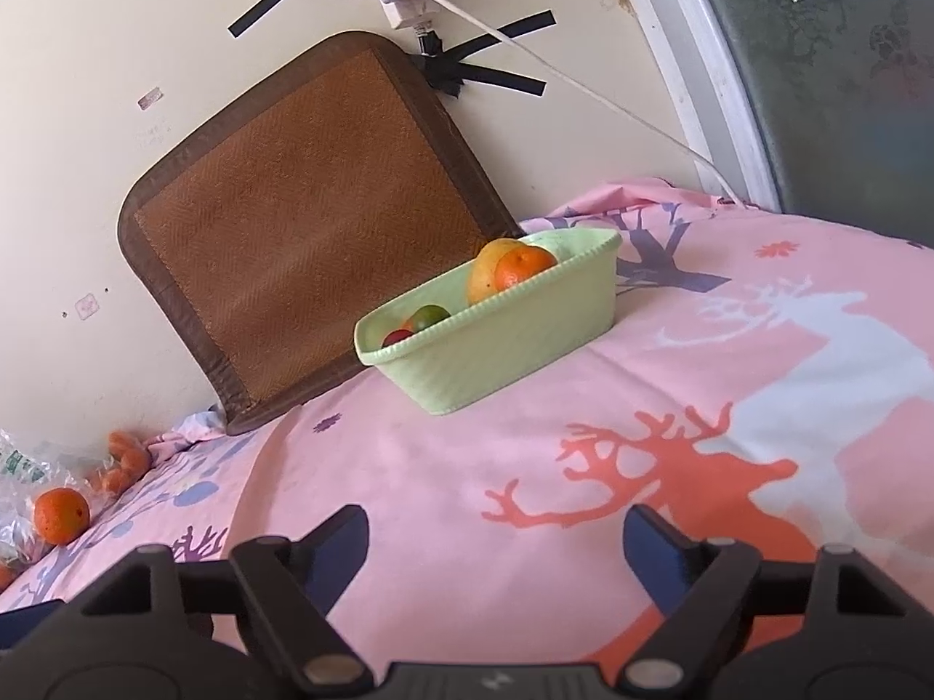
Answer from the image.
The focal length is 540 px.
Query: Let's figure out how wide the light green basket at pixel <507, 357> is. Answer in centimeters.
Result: about 15.4 centimeters
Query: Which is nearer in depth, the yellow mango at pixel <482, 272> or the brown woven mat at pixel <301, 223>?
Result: the yellow mango
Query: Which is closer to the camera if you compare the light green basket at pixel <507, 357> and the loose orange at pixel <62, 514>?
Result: the light green basket
